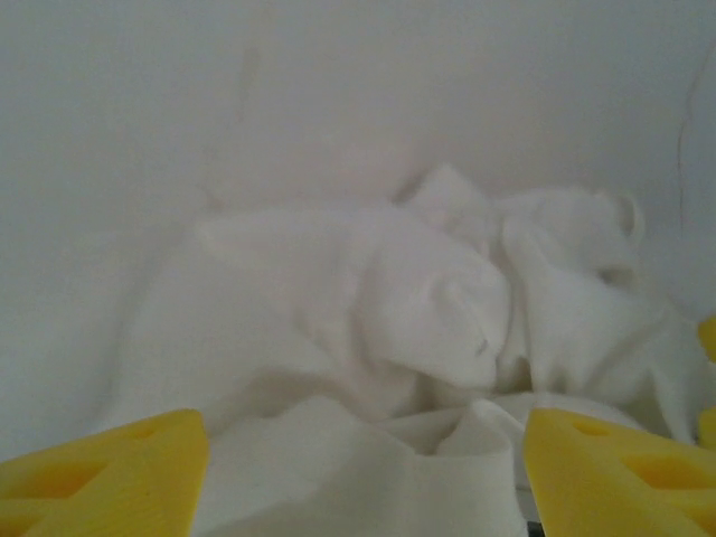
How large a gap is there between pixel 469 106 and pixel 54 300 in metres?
0.195

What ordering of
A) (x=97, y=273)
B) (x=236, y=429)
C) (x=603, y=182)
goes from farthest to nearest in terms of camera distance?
(x=603, y=182)
(x=97, y=273)
(x=236, y=429)

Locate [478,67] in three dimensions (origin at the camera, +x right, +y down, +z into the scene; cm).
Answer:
(5.9, -9.9, 21.7)

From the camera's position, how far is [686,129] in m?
0.265

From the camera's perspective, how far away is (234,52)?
17.9cm

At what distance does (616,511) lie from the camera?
0.062 metres

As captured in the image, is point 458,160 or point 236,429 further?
point 458,160

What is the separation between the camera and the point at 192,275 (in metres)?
0.157

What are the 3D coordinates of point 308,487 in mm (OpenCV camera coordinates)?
(-15, 67, 134)

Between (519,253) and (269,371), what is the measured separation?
9.9cm

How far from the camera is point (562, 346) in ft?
0.524

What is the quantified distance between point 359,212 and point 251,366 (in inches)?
2.62

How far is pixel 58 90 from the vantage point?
15.8 centimetres

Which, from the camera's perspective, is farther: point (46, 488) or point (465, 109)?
point (465, 109)

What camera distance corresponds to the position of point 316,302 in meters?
0.155

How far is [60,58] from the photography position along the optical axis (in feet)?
0.519

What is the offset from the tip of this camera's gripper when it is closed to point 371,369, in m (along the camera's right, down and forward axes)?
(0.003, 0.002, 0.066)

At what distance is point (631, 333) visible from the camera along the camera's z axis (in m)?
0.165

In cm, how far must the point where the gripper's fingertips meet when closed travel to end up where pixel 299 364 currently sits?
6.0

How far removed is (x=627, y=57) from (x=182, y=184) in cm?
25.3

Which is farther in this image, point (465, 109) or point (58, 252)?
point (465, 109)

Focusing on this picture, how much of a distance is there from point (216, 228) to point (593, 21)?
0.237 metres

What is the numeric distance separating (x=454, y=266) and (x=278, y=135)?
0.091 metres

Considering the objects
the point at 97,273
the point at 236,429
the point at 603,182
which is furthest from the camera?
the point at 603,182

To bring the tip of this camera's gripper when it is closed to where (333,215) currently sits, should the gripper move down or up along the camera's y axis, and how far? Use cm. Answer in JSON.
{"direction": "up", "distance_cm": 5.4}

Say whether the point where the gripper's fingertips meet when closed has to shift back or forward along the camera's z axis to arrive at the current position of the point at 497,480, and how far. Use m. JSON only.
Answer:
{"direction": "forward", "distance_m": 0.022}

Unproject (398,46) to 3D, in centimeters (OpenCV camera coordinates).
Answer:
(1.9, -10.3, 20.3)
